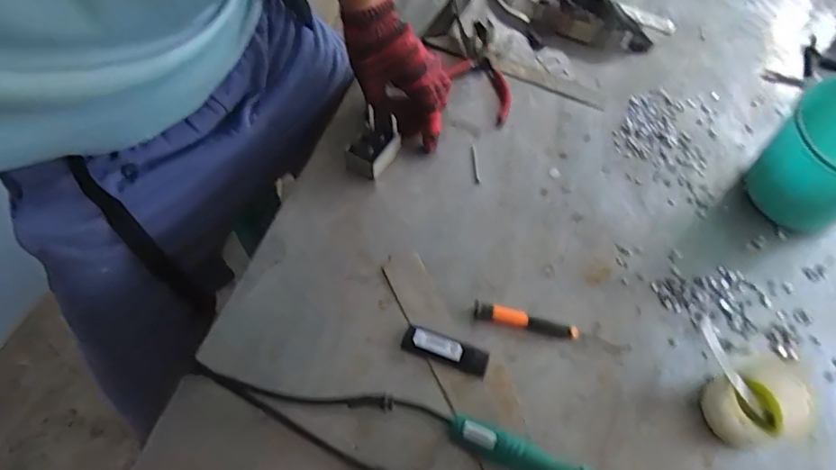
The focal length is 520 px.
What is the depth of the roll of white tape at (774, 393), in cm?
43.8
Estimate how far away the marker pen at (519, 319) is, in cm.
48.3
